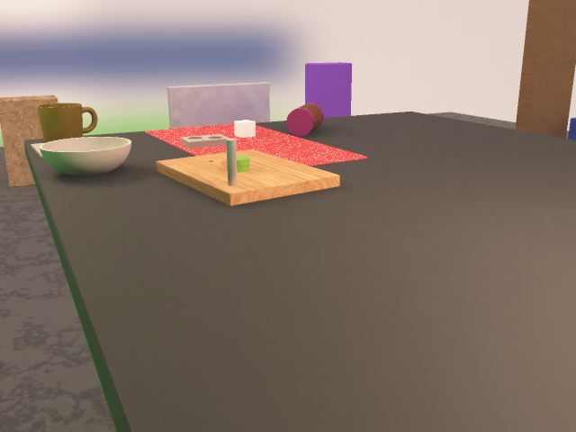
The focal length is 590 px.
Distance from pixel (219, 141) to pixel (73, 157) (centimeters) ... 30.0
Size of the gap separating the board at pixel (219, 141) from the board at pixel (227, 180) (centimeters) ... 12.2
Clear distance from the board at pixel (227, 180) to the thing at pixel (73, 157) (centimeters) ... 3.9
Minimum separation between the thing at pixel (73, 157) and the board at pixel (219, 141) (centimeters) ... 14.8
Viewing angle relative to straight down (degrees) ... 73
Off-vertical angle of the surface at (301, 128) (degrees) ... 0
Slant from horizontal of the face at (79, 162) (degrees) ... 64
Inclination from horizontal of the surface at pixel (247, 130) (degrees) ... 90
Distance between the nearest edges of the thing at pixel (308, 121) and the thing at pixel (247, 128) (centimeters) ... 5.8
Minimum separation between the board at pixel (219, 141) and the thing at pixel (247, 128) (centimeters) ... 4.4
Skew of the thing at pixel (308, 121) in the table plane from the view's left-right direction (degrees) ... 75
